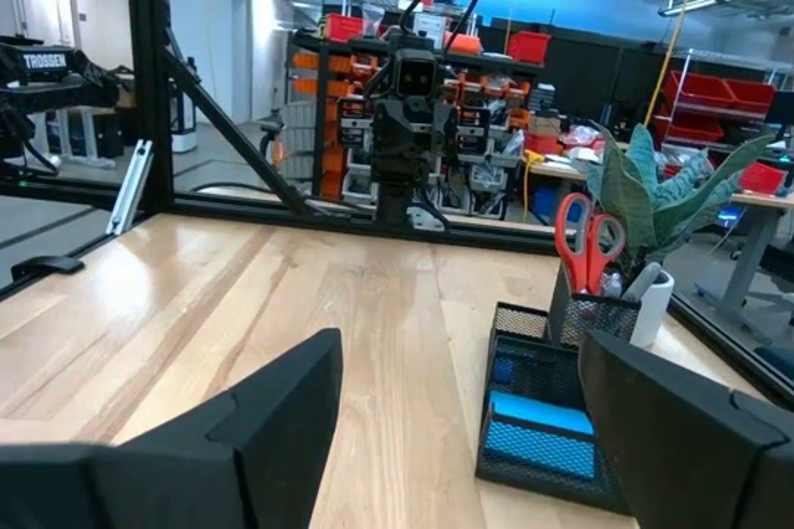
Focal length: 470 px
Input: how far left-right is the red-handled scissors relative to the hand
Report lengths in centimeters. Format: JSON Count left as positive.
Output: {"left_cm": -15.4}
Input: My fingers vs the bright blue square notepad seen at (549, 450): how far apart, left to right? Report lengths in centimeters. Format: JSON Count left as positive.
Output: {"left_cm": -8.3}
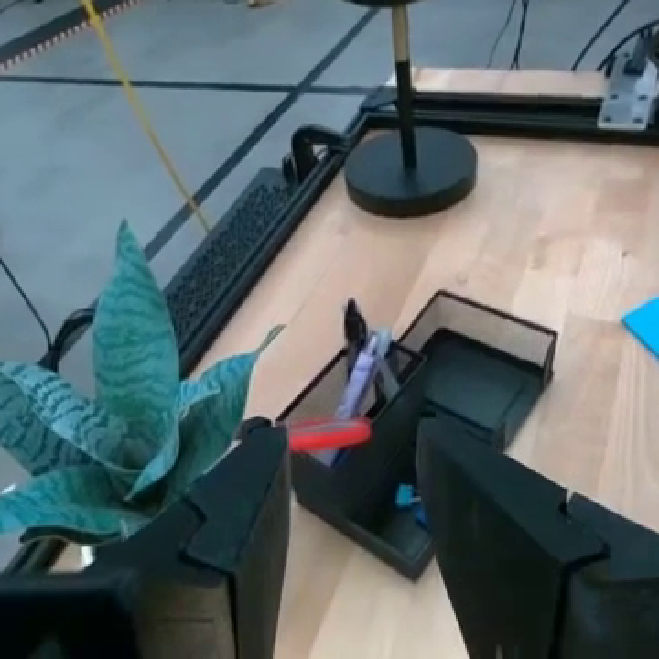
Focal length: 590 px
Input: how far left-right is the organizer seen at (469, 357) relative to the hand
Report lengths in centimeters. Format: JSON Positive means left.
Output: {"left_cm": -13.8}
